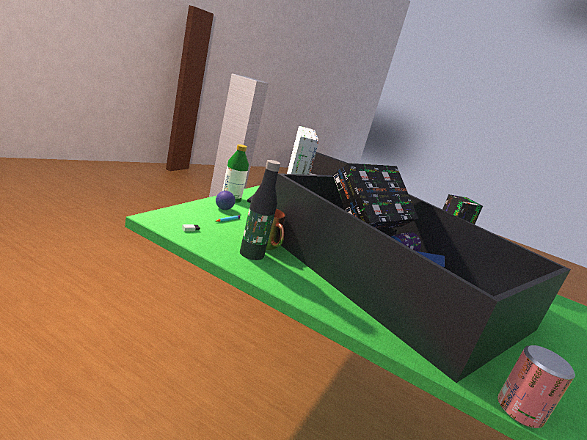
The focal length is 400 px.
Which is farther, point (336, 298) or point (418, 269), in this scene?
point (336, 298)

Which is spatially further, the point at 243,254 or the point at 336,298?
the point at 243,254

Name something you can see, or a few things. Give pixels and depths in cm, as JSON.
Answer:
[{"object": "box", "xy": [375, 195], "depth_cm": 101.3}, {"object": "bottle", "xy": [260, 215], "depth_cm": 88.4}, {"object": "can", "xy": [535, 386], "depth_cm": 61.1}]

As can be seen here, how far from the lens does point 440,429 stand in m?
1.682

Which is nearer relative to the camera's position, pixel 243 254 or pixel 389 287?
pixel 389 287

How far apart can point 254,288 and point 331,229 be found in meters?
0.218

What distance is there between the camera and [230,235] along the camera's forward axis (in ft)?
3.330

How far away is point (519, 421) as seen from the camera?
0.632 metres

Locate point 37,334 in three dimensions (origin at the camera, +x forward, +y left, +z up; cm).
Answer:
(161.5, 104.1, -46.5)

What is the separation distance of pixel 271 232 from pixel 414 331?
40.5 cm

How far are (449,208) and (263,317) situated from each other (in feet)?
4.107

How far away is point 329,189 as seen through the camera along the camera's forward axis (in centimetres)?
117.3

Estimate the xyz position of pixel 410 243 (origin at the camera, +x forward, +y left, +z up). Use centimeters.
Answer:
(105.9, -31.3, -6.2)

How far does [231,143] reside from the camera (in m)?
2.657

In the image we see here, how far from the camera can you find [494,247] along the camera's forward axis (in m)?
1.007

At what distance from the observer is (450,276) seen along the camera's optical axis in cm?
68.9

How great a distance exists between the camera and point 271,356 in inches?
72.33

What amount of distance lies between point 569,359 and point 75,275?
81.87 inches
